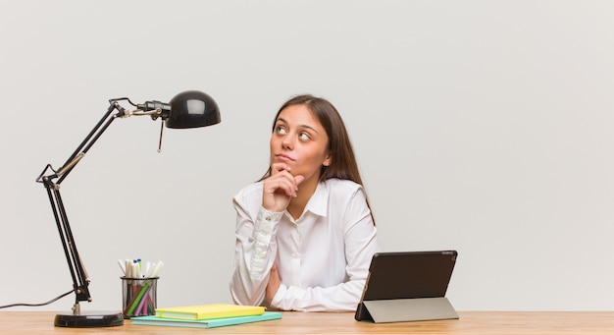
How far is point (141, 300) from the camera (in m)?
3.27
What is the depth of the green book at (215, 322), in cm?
310.5
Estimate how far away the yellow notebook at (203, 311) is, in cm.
315.5
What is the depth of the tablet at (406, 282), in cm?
330.6
